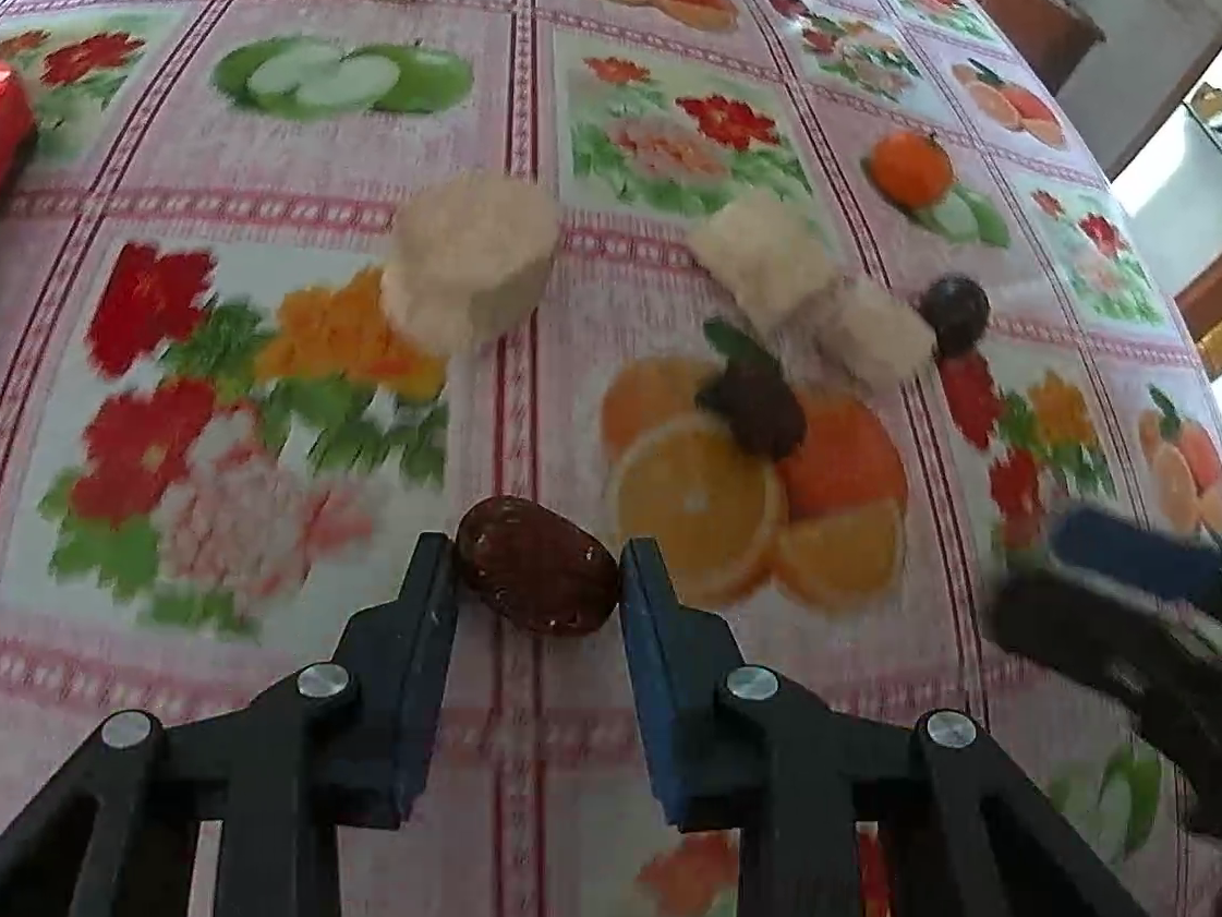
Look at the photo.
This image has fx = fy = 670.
Based on the photo, is the wrinkled dark red date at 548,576 narrow enough to grip with fingers that open to 0.046 m?
A) Yes
B) No
A) Yes
Which side of the flower-and-fruit printed cloth at 167,448 is the wrinkled dark red date on in the image, left or right?
A) left
B) right
B) right
